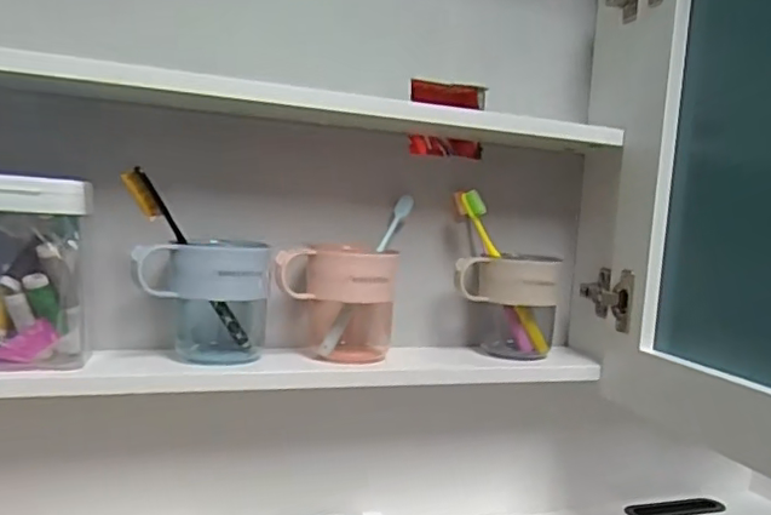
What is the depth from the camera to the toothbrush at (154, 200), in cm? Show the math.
Opposite edges: (129, 171), (248, 348)
Actual span parallel to the image plane ≈ 18.2 cm
Span in the image = sqrt((248 - 129)^2 + (348 - 171)^2) = 213 px
Focal length ≈ 680 px
Distance from the camera = focal length * actual span / span in the image = 680 * 18.2 / 213 = 58.1 cm
